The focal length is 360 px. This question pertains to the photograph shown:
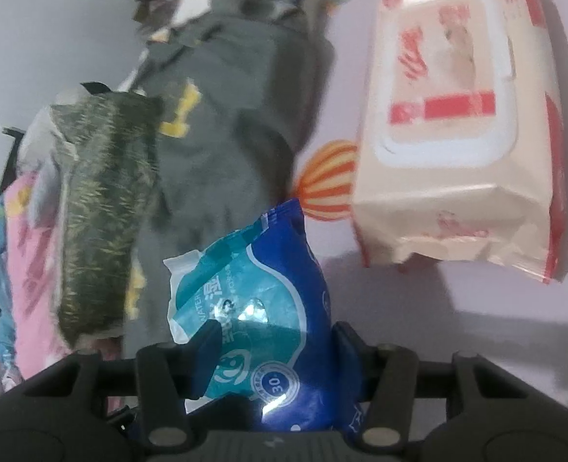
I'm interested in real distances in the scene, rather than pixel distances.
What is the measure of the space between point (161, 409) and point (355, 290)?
175 mm

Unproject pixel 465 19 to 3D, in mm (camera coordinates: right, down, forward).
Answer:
(94, -110, 147)

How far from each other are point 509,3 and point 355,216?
0.475ft

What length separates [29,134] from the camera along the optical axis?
1.24 metres

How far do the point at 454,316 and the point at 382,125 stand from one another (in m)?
0.11

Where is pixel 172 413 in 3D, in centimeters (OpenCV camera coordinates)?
(-2.1, 3.4, 6.0)

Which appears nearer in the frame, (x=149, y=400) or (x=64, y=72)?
(x=149, y=400)

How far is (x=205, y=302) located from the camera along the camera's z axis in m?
0.13

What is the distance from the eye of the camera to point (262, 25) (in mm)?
266

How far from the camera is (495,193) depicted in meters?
0.13

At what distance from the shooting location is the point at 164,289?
0.899 feet

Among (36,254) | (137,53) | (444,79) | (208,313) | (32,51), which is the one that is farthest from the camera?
(137,53)

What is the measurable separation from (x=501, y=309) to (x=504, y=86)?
10.7cm

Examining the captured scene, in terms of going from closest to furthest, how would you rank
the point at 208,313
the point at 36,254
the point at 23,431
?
the point at 23,431 → the point at 208,313 → the point at 36,254

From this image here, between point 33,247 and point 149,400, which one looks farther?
point 33,247

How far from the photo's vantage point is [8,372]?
0.95 metres

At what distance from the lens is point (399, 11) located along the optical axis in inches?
7.18

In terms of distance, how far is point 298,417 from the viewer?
0.355 feet

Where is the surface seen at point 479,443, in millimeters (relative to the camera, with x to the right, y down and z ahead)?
(35, 37, 49)

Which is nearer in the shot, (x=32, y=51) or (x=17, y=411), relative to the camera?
(x=17, y=411)

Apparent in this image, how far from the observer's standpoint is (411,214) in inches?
6.26

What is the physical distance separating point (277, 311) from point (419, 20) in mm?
172

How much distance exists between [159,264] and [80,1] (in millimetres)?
2602
